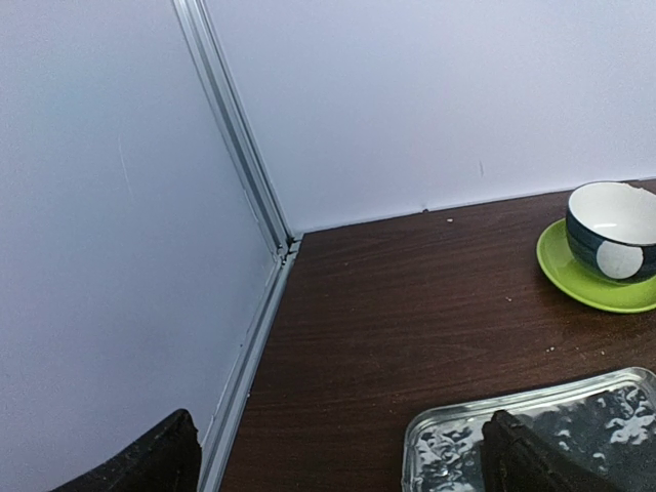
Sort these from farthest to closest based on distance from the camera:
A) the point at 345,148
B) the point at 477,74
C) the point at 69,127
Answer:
1. the point at 345,148
2. the point at 477,74
3. the point at 69,127

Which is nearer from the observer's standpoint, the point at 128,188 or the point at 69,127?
the point at 69,127

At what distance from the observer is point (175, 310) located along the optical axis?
11.29 inches

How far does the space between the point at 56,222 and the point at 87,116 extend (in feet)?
0.309

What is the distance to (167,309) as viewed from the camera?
0.907 ft

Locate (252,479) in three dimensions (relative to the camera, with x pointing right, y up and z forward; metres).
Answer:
(-0.061, -0.161, 0.210)

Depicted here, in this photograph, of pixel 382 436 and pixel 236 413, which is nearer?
pixel 382 436

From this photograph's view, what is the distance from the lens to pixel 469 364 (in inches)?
9.64

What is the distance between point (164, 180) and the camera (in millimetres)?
302

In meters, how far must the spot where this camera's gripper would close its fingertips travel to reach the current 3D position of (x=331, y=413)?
0.165

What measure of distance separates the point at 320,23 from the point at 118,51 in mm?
247

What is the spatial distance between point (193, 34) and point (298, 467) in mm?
492

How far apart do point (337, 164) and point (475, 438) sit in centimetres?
38.5

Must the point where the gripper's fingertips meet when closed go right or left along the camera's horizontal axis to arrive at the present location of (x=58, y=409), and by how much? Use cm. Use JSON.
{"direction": "left", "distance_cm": 17.0}

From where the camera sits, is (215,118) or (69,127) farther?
(215,118)

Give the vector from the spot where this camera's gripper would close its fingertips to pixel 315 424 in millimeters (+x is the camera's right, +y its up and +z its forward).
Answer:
(-17, -74, 146)

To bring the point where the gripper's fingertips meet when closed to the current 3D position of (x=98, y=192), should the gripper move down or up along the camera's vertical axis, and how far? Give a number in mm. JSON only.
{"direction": "up", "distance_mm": 102}

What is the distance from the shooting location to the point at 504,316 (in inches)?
10.73

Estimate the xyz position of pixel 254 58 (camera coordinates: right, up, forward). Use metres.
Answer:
(-0.110, 0.265, 0.402)

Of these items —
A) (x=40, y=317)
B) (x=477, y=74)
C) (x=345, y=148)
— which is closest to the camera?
(x=40, y=317)

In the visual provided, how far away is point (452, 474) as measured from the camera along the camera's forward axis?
176 mm

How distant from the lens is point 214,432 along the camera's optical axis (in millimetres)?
257

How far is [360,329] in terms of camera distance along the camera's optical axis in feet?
1.025

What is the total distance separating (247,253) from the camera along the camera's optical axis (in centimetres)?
44.4

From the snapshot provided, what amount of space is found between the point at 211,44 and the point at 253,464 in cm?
47.8

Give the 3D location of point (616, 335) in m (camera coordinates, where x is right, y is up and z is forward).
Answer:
(0.228, -0.064, 0.212)

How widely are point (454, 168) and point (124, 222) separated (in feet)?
1.335
